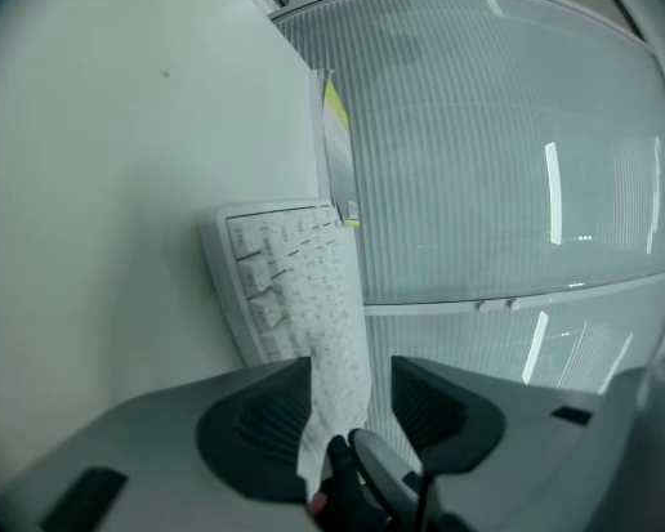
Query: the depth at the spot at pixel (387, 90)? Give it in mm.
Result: Close to 374 millimeters.
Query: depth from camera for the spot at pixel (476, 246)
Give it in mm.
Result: About 404 millimeters from the camera.
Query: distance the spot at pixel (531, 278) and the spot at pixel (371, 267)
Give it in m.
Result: About 0.449 meters.
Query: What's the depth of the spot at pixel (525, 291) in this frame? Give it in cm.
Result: Maybe 37.9 centimeters.
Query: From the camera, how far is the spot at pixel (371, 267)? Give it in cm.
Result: Its depth is about 50.9 centimeters.
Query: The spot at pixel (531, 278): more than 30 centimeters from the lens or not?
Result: Yes
